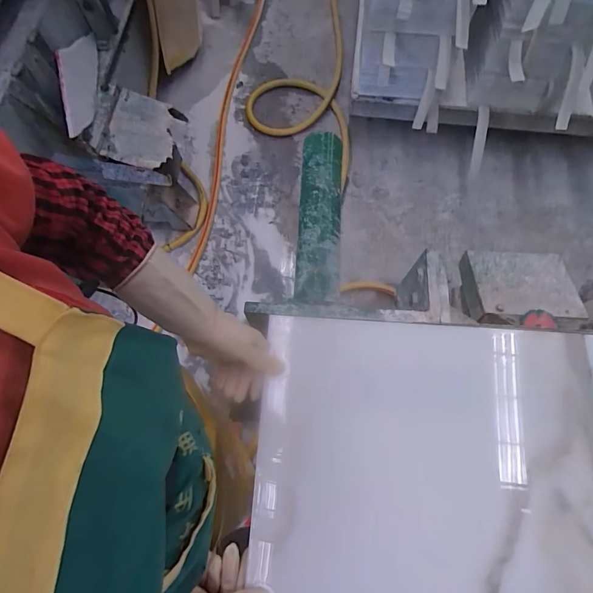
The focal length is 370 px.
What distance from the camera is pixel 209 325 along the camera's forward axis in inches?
18.33

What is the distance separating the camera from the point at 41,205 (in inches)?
12.66

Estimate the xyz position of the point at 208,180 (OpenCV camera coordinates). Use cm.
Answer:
(-37.0, -48.7, 156.2)

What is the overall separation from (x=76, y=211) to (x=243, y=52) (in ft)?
5.60

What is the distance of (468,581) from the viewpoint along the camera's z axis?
0.44 metres

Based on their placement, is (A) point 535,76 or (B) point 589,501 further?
(A) point 535,76

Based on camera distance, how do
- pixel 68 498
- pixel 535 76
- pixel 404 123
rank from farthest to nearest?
pixel 404 123 > pixel 535 76 > pixel 68 498

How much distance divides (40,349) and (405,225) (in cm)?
138.0

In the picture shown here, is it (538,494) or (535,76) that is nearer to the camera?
(538,494)

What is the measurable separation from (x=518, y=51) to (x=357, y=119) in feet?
1.90

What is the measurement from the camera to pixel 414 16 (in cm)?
112.9

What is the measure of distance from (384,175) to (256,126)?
58.1 centimetres

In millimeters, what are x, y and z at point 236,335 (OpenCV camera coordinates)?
(-78, 51, 486)

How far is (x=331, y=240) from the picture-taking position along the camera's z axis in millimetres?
719

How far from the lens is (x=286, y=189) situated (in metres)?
1.49

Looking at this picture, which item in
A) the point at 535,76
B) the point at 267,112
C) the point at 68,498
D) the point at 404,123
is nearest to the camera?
the point at 68,498

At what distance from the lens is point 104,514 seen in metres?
0.23

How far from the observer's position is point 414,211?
1.49m

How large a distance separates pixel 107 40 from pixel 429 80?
103.6cm

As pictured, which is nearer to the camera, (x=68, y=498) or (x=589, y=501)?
(x=68, y=498)

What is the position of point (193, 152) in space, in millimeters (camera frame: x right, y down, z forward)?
(-429, -598, 1544)

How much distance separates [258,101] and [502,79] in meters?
0.95

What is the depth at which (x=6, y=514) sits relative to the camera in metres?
0.19
